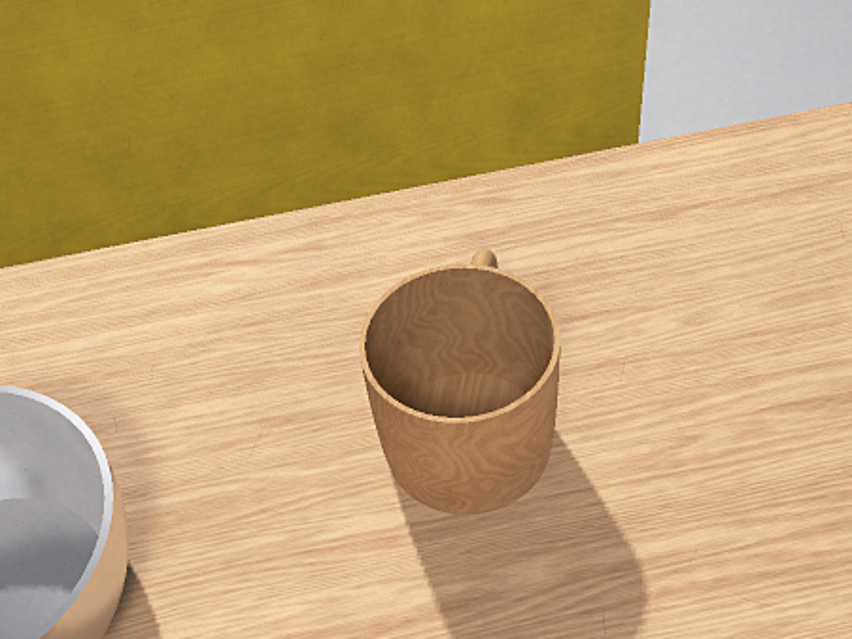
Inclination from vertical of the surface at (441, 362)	4°
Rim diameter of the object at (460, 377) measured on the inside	8 centimeters
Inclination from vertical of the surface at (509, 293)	0°
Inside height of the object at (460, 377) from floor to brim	7 centimeters
